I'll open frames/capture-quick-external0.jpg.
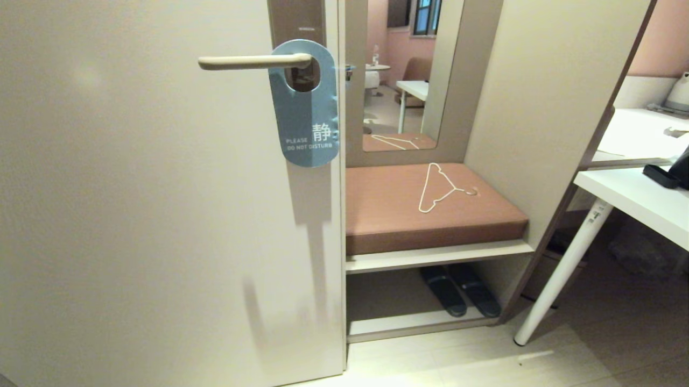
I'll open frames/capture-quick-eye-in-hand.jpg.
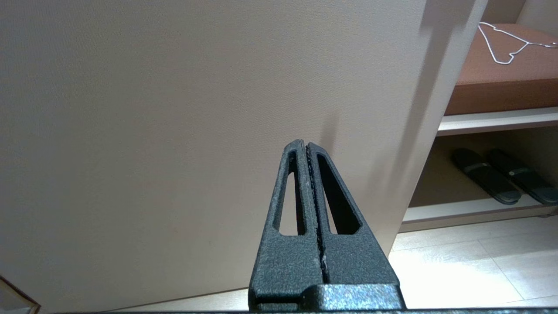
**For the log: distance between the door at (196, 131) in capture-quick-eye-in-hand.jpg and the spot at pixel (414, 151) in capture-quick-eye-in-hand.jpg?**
436 mm

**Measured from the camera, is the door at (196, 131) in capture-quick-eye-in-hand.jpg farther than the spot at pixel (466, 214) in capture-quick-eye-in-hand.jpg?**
No

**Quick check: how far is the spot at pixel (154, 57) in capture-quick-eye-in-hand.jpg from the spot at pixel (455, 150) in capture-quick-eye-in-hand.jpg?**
1165 mm

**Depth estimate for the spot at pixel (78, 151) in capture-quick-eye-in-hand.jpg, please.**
466 mm

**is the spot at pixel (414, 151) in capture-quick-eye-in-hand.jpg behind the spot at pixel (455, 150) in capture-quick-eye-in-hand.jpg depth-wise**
No

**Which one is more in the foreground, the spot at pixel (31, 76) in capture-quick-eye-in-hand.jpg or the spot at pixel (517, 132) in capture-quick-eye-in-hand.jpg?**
The spot at pixel (31, 76) in capture-quick-eye-in-hand.jpg

